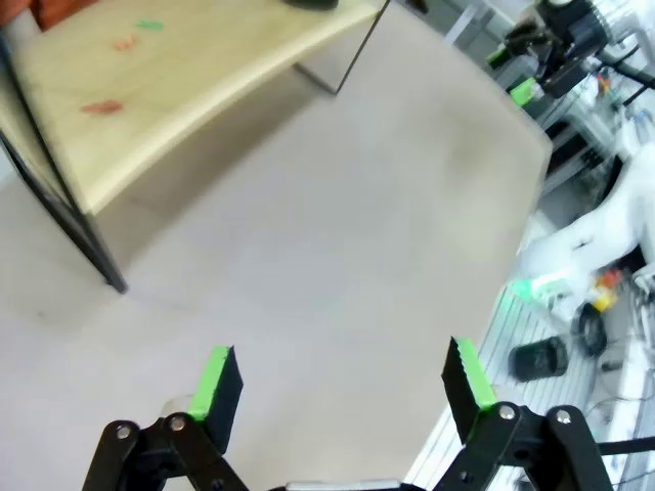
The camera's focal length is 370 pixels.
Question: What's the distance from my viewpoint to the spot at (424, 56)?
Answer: approx. 27.2 inches

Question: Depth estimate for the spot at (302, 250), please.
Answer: approx. 16.9 inches

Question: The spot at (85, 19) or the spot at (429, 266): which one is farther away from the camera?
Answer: the spot at (429, 266)

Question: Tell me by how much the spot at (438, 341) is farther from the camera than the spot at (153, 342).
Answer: approx. 4.8 inches

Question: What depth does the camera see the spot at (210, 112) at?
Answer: approx. 10.0 inches

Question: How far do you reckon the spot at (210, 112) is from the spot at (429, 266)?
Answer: approx. 13.7 inches

